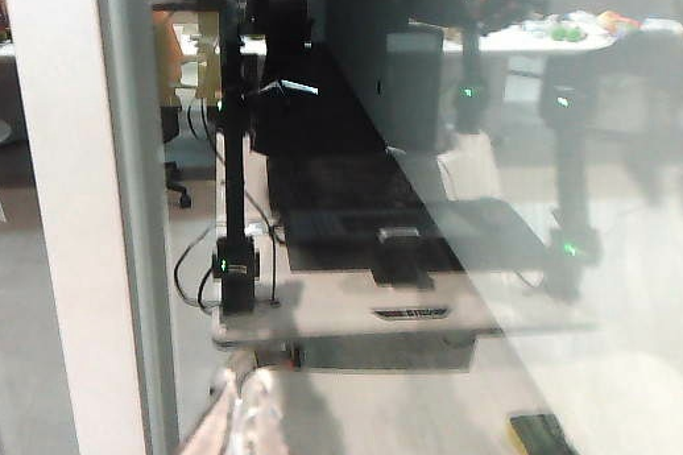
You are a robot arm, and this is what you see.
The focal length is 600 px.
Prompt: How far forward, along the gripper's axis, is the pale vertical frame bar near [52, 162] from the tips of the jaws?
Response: 17.6 centimetres.

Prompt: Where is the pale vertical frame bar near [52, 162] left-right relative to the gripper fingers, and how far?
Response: 10.7 centimetres left.

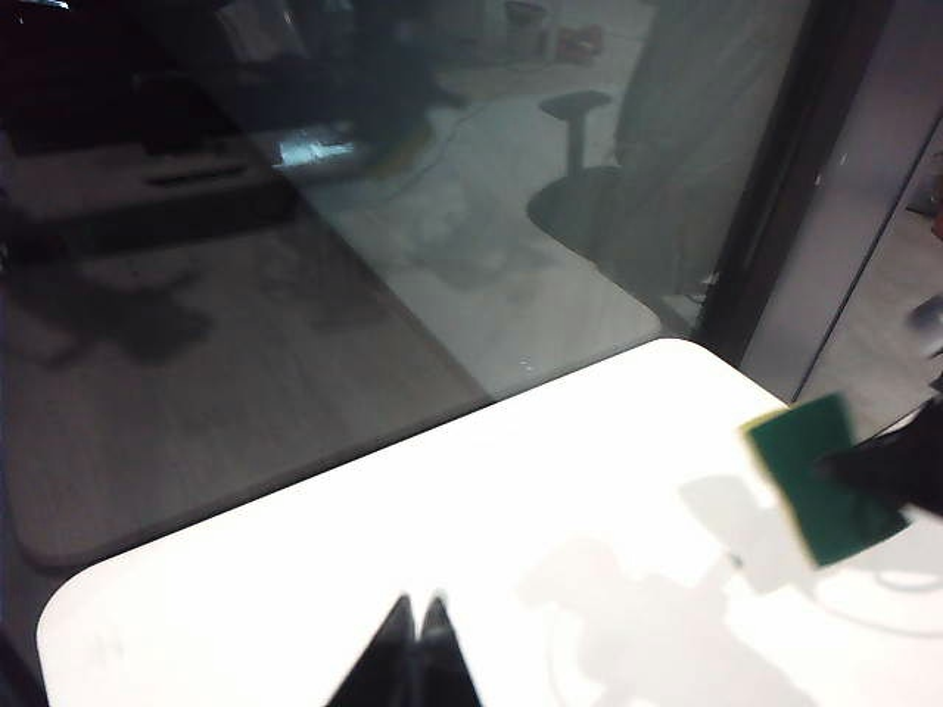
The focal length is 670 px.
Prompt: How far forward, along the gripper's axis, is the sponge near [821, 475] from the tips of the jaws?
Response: 29.6 centimetres.

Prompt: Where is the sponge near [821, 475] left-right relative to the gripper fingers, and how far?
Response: 23.4 centimetres right.

